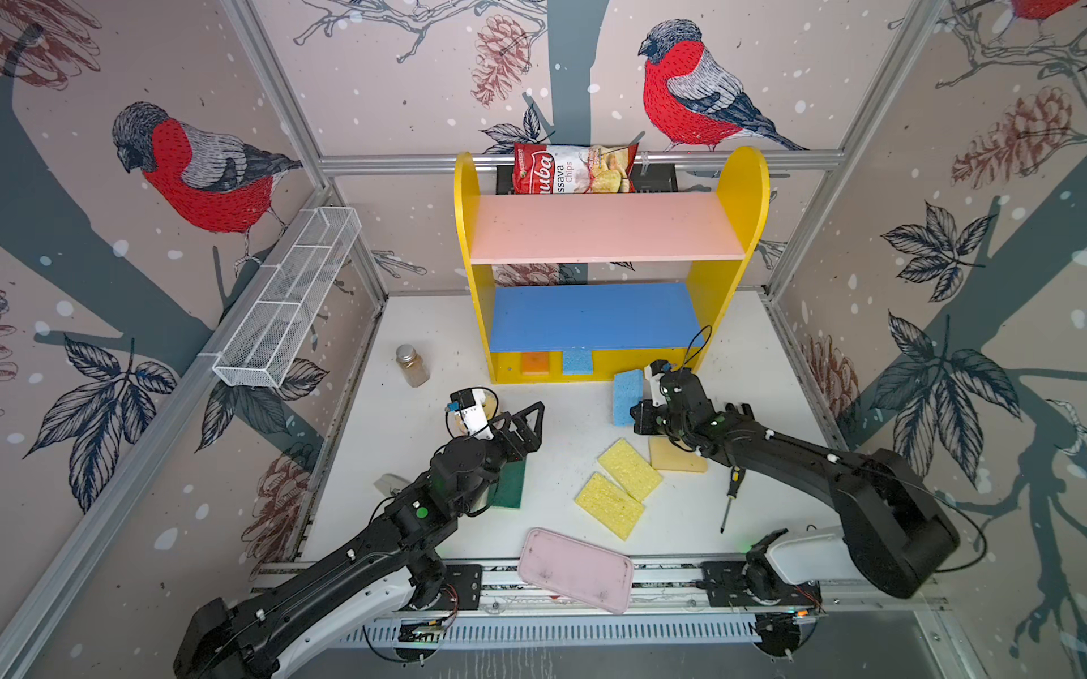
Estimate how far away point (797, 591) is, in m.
0.736
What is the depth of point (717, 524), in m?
0.821
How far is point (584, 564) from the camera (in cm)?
75.2
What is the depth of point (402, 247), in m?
1.190
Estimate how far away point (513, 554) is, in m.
0.799
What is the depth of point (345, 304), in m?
1.130
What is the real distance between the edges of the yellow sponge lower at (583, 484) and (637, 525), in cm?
12.9
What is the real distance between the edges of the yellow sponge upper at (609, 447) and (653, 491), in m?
0.123
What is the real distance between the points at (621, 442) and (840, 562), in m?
0.455
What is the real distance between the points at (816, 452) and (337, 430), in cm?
100.2
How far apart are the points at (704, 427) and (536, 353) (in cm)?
49.4
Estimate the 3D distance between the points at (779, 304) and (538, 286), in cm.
74.5
